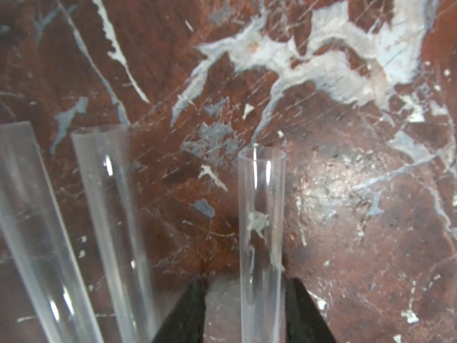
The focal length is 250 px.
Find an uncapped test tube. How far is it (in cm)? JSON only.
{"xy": [261, 238], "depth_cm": 9.5}
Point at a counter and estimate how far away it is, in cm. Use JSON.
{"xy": [351, 7], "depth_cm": 7.7}
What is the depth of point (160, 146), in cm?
8.5
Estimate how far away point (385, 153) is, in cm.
8.9
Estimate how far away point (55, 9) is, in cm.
7.4
